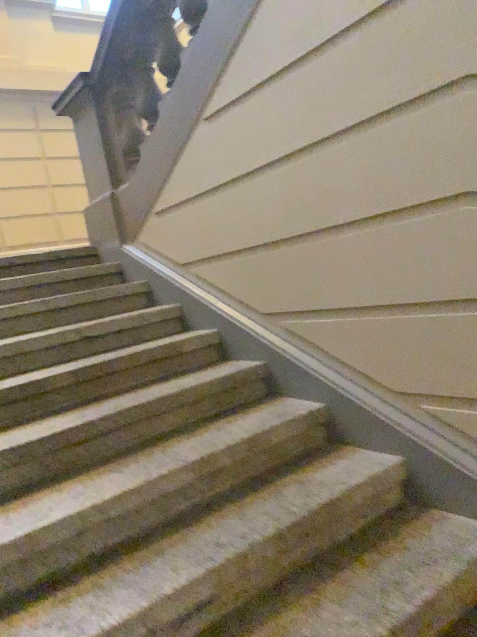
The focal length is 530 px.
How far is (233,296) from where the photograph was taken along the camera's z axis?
253cm

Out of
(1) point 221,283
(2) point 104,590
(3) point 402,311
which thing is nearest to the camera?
(2) point 104,590

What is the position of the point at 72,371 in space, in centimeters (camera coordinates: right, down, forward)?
(-68, 24, 219)

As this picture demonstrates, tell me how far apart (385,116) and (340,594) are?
1.39m

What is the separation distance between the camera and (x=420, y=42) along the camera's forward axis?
152 cm

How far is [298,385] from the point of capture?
7.15 feet

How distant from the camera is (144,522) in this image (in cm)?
158

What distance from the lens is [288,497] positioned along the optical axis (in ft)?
5.47

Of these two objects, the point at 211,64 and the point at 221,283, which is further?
the point at 221,283

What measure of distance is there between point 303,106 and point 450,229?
2.42 feet

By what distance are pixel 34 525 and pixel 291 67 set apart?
1.73 meters

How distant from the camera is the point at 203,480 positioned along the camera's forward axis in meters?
1.70

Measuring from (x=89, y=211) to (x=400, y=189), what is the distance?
247 centimetres

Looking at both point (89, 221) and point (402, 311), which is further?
point (89, 221)

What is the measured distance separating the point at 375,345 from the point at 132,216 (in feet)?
6.22

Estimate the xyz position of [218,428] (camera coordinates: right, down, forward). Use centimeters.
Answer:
(-7, 44, 201)

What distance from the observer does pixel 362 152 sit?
175 centimetres

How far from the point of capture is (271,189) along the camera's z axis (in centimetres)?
217

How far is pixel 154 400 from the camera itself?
198 centimetres

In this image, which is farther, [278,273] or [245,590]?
[278,273]

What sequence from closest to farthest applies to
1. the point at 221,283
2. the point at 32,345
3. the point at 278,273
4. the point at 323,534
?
the point at 323,534, the point at 278,273, the point at 32,345, the point at 221,283

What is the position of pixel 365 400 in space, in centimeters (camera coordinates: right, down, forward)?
(46, 32, 190)

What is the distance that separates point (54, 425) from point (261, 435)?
718mm
